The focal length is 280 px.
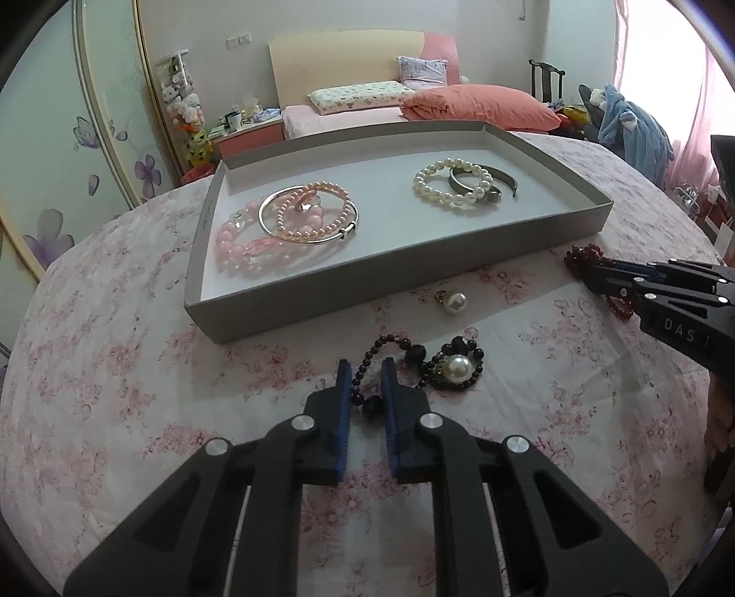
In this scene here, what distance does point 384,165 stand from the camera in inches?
10.29

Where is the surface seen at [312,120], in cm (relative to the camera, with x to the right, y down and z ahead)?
(-31.0, -102.1, 135.0)

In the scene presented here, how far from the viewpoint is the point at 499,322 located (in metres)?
0.141

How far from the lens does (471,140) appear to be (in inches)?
11.65

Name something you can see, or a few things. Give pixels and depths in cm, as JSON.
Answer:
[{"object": "big pearl", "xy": [451, 367], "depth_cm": 11.9}, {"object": "grey tray", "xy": [398, 274], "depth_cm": 14.3}]

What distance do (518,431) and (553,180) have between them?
0.829 ft

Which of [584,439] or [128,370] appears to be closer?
[584,439]

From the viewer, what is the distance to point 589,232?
7.10 inches

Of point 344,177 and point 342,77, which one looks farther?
point 342,77

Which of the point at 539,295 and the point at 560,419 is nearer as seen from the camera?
the point at 560,419

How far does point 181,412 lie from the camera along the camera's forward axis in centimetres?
11.6

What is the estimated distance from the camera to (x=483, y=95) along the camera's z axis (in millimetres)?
941

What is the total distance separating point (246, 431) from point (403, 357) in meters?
0.083

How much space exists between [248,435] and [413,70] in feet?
7.553

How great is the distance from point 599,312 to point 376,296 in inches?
5.85

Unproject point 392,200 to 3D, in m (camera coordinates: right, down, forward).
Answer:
(0.021, -0.079, 0.217)

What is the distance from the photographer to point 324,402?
0.285ft

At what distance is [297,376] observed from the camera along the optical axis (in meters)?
0.129
